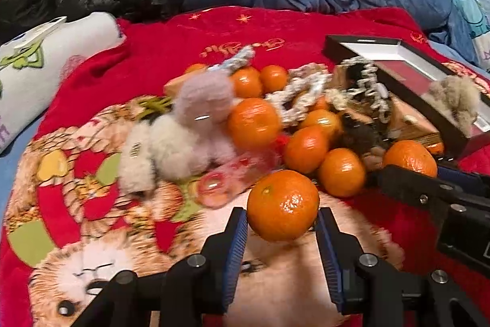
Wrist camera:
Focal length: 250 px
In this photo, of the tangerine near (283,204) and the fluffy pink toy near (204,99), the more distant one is the fluffy pink toy.
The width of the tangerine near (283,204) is 3.6 centimetres.
